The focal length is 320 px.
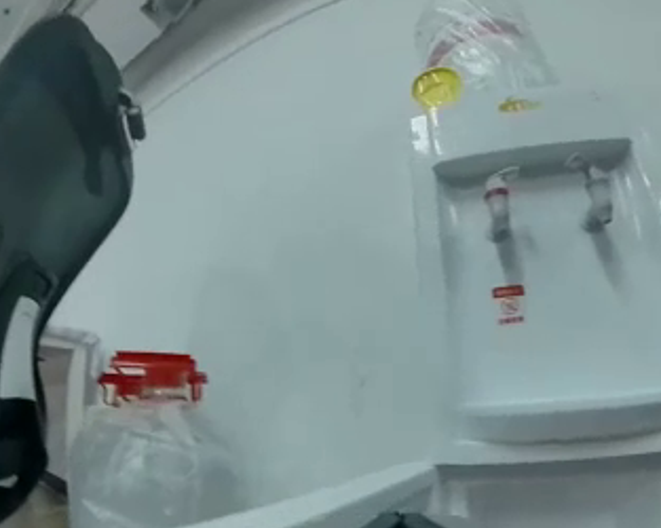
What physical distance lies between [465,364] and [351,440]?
15.88 inches

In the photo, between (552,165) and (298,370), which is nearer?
(552,165)

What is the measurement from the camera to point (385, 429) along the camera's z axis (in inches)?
22.06

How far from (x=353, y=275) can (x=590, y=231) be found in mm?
502

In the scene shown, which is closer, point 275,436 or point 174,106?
point 275,436

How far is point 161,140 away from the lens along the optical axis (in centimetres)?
163.3

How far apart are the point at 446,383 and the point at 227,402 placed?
682mm

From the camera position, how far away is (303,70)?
121.2cm

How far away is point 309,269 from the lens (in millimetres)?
805

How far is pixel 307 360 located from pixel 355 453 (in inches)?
9.35

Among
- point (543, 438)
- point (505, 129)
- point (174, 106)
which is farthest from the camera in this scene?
point (174, 106)

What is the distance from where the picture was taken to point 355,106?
971 millimetres

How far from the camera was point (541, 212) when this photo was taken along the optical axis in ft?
1.080

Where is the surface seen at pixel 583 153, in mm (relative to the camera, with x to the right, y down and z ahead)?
(281, -150, 311)

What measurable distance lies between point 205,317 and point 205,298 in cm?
6.1

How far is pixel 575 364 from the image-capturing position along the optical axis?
0.812ft

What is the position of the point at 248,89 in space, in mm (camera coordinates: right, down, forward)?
(-352, -734, 1359)

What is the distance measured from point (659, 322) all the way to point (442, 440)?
0.852 feet

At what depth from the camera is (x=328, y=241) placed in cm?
80.9

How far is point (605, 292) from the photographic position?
262 millimetres

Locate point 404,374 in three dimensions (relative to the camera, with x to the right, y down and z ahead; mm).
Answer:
(143, 214, 587)

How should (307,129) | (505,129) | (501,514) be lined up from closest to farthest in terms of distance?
1. (501,514)
2. (505,129)
3. (307,129)

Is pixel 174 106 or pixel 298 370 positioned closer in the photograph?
pixel 298 370
